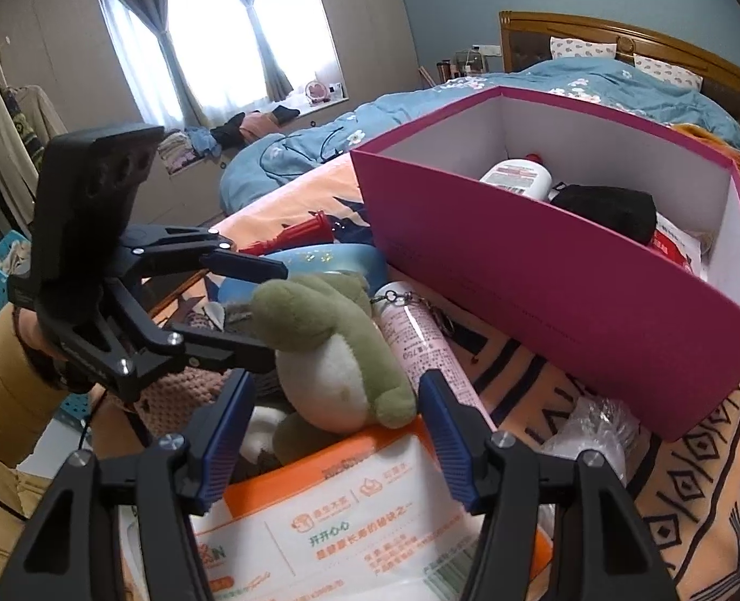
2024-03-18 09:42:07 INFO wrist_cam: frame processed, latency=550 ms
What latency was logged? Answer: 550 ms
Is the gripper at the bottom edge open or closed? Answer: The gripper is open.
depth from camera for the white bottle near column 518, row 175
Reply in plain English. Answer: That's 29.2 cm.
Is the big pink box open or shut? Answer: open
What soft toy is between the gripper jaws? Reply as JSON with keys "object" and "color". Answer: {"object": "plush toy", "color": "green and white"}
